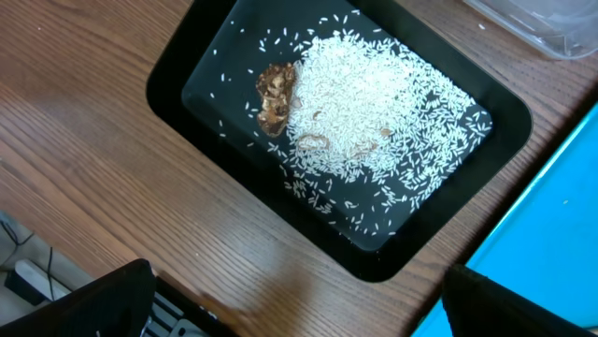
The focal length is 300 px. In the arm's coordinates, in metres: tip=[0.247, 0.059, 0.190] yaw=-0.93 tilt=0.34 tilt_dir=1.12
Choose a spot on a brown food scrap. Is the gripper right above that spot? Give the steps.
Brown food scrap: pixel (277, 79)
Spot straight below the gripper: (332, 175)
Error right in the image ~ -0.047 m
Error up in the image ~ 0.084 m
Image right, in the arm's axes = (cos(yaw), sin(yaw)) = (cos(-0.93), sin(-0.93)) = (0.598, -0.802)
Image up, in the arm's axes = (-sin(yaw), cos(yaw)) = (0.802, 0.598)
Move = error right * image right + error up * image up = -0.047 * (0.598, -0.802) + 0.084 * (0.802, 0.598) = (0.039, 0.088) m
Target = tip + move = (0.247, 0.059) + (0.039, 0.088) = (0.286, 0.147) m
Distance to move = sqrt(0.039**2 + 0.088**2) = 0.096 m
Lined up (within 0.02 m)? 0.096 >= 0.02, so no
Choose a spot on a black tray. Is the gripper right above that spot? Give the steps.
Black tray: pixel (375, 257)
Spot straight below the gripper: (332, 175)
Error right in the image ~ 0.043 m
Error up in the image ~ -0.077 m
Image right, in the arm's axes = (cos(yaw), sin(yaw)) = (cos(-0.93), sin(-0.93)) = (0.598, -0.802)
Image up, in the arm's axes = (-sin(yaw), cos(yaw)) = (0.802, 0.598)
Move = error right * image right + error up * image up = 0.043 * (0.598, -0.802) + (-0.077) * (0.802, 0.598) = (-0.036, -0.081) m
Target = tip + move = (0.247, 0.059) + (-0.036, -0.081) = (0.211, -0.022) m
Distance to move = sqrt((-0.036)**2 + (-0.081)**2) = 0.089 m
Lined up (within 0.02 m)? 0.089 >= 0.02, so no
